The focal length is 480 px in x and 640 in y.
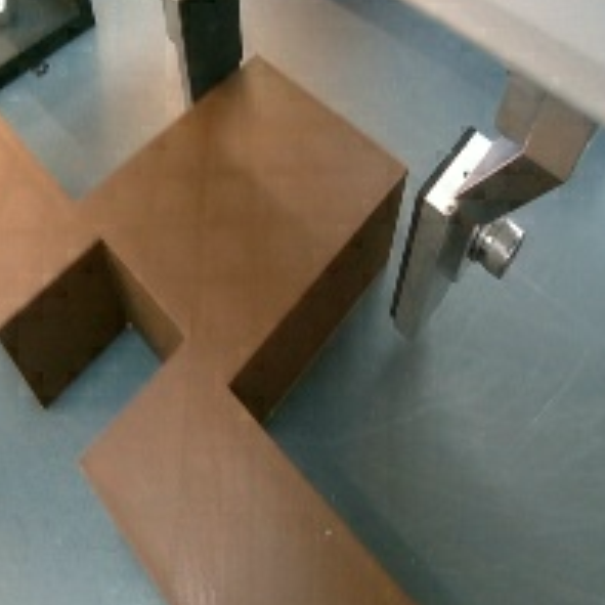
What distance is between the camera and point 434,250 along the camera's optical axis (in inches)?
4.62

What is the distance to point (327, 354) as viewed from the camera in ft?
0.468

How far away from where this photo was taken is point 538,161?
91 mm

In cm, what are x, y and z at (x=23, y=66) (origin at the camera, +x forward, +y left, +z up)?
(19.4, 11.8, 7.5)

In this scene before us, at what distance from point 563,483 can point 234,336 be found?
0.299 ft

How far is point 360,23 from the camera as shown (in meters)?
0.219

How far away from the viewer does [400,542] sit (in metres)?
0.120

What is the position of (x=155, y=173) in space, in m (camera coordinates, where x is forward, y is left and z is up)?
(0.135, 0.042, 0.028)

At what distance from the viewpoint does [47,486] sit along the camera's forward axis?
0.122m

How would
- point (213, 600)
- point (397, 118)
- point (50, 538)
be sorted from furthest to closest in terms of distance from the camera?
point (397, 118) > point (50, 538) > point (213, 600)

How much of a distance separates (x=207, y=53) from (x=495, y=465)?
0.420 ft

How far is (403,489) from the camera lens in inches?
4.95

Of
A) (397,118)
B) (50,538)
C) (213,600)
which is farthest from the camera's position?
(397,118)

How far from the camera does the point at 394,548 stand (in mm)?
119

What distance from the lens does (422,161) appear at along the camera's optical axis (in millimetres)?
180

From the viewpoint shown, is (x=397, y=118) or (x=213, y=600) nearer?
(x=213, y=600)

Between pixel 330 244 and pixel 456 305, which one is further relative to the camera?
pixel 456 305

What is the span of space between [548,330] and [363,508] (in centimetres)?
7.3

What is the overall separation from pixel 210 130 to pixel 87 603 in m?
0.100

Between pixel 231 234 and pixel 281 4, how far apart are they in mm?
138

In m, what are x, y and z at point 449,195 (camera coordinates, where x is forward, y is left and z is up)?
(0.111, -0.034, 0.019)

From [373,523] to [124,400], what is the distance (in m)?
0.072

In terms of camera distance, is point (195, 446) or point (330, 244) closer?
point (195, 446)
